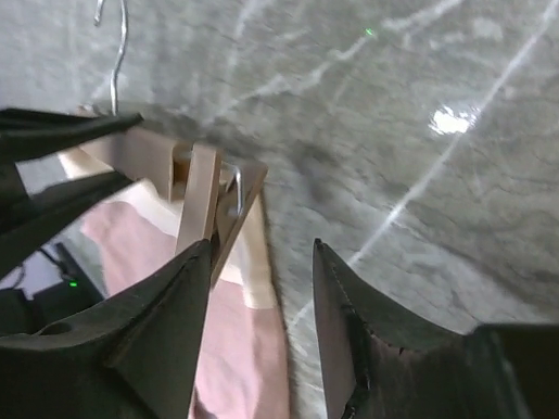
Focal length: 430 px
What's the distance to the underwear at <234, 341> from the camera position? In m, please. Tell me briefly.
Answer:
Close to 0.301 metres.
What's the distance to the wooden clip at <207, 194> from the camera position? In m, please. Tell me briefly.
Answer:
Close to 0.166 metres.
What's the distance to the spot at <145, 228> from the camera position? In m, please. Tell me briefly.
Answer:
Close to 0.357 metres.
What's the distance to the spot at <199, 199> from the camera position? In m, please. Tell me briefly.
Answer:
Close to 0.170 metres.
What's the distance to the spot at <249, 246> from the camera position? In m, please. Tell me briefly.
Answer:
Close to 0.232 metres.
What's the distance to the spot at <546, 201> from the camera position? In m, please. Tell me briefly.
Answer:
Close to 0.121 metres.
